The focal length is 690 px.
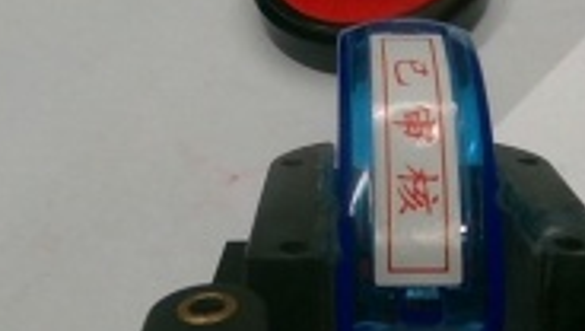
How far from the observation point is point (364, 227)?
99 millimetres

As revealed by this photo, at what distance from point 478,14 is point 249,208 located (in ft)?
0.274

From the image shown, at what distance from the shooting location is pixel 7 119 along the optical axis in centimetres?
21.0

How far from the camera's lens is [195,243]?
0.565 ft

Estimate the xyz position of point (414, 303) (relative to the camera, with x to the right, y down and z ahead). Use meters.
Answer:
(0.017, 0.020, 0.095)

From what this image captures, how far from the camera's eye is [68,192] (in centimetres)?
19.0

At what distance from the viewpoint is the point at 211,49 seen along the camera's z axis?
0.691 ft

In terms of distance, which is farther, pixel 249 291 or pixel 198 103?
pixel 198 103

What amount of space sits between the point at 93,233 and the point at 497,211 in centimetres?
11.6

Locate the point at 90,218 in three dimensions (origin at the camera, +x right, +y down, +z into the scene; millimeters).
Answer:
(-51, 14, 183)

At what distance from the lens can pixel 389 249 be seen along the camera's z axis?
0.319 feet

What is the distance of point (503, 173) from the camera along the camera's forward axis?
4.05 inches

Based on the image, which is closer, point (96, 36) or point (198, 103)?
point (198, 103)

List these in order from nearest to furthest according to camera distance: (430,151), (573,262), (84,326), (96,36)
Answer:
(573,262) → (430,151) → (84,326) → (96,36)

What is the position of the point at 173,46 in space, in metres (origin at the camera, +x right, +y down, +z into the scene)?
(-0.034, -0.034, 0.215)

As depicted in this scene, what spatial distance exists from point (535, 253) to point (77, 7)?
190mm

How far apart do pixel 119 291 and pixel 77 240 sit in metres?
0.020

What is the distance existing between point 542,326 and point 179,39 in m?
0.160

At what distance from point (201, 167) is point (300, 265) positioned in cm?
10.8

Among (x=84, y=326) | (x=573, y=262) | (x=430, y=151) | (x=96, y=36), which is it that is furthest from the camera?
(x=96, y=36)

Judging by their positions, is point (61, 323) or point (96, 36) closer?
point (61, 323)

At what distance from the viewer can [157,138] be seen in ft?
0.638

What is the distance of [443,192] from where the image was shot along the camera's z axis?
100 millimetres
